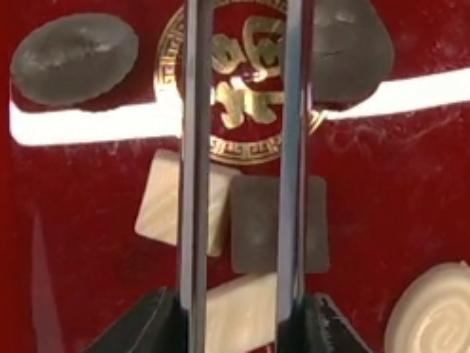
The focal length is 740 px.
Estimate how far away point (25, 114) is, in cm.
22.8
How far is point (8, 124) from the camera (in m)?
0.23
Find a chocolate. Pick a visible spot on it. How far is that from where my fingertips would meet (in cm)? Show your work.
Where the fingertips would meet: pixel (238, 308), depth ≈ 14.8 cm
Chocolate: pixel (74, 57), depth ≈ 20.7 cm
Forward = object depth − fingertip depth = 20.7 − 14.8 = 5.9 cm
Right of the fingertips ≈ -4.9 cm
Down from the fingertips ≈ -6.0 cm
Straight-line distance = √(forward² + right² + down²) = √(5.9² + (-4.9)² + (-6.0)²) = 9.7 cm
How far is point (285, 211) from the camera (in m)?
0.15
